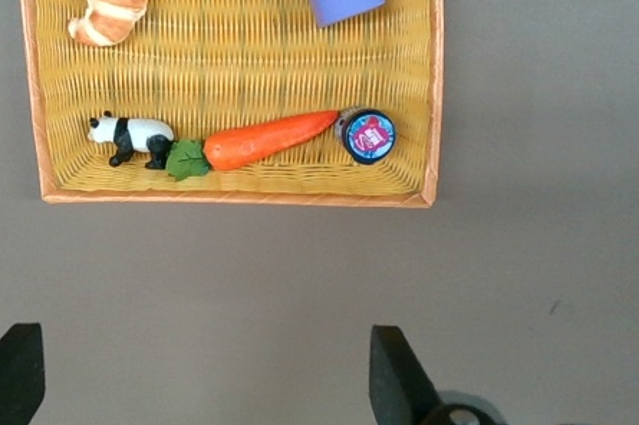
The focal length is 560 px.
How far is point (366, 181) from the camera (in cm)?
57.2
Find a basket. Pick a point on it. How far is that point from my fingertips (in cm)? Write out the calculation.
Where the fingertips would meet: pixel (206, 358), depth ≈ 16.4 cm
Basket: pixel (229, 49), depth ≈ 58.7 cm
Forward = object depth − fingertip depth = 58.7 − 16.4 = 42.3 cm
Right of the fingertips ≈ -0.3 cm
Down from the fingertips ≈ -16.6 cm
Distance = √(forward² + right² + down²) = √(42.3² + (-0.3)² + (-16.6)²) = 45.4 cm
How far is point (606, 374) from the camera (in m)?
0.628
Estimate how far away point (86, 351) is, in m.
0.651
